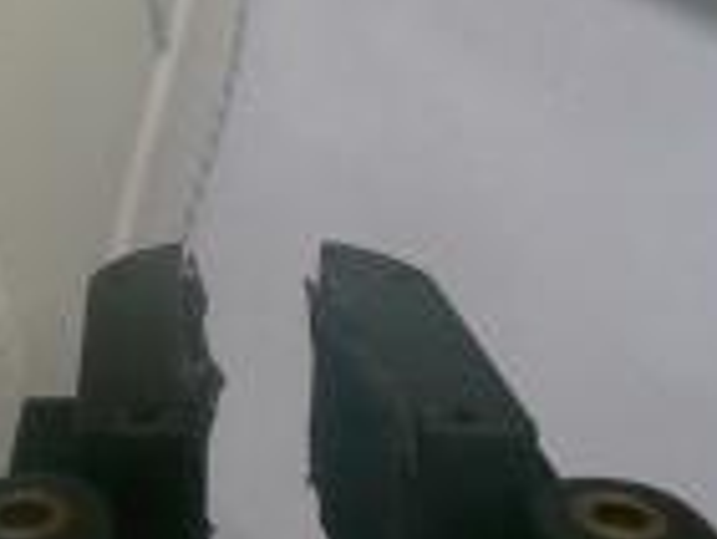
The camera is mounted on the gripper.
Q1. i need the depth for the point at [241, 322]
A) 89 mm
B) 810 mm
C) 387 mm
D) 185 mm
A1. D

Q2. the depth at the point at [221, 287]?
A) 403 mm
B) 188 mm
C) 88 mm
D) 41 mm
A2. B

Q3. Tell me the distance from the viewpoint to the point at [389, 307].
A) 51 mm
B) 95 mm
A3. B

